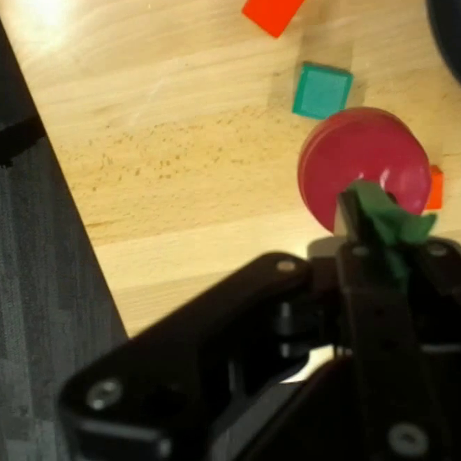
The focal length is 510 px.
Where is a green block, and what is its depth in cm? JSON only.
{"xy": [326, 82], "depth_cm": 33.2}
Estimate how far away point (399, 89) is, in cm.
35.6
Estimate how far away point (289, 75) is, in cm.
35.6
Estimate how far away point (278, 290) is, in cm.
11.1
